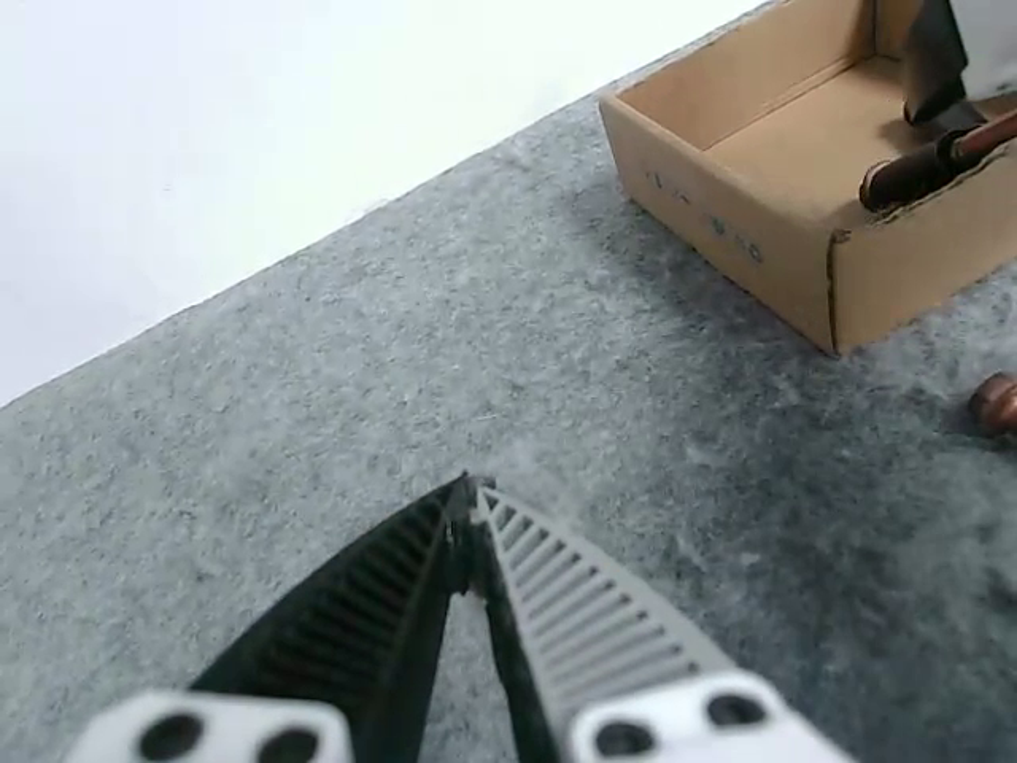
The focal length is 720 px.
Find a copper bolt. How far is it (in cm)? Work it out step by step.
Position in the image: (997, 404)
Edges: (992, 375), (992, 434)
Size in the image = 434 - 375 = 59 px
Actual size ≈ 1.7 cm
Depth = focal length * actual size / size in the image = 720 * 1.7 / 59 = 20.7 cm
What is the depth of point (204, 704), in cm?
7.5
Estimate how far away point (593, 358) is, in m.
0.272
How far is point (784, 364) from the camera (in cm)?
23.8
